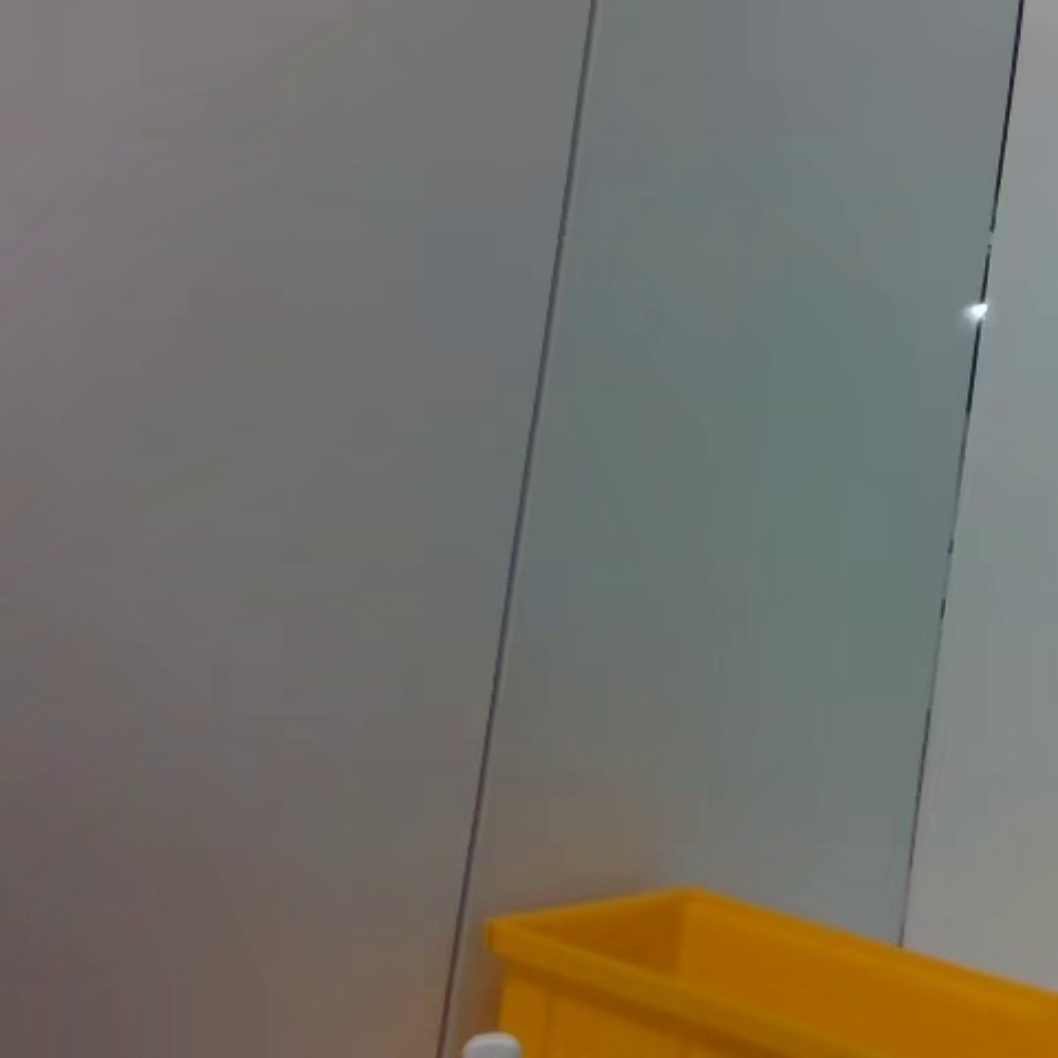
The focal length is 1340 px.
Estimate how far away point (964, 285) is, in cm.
85.9
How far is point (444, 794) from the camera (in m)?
0.520
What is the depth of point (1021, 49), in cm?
89.5
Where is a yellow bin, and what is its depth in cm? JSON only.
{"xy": [657, 942], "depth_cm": 60.9}
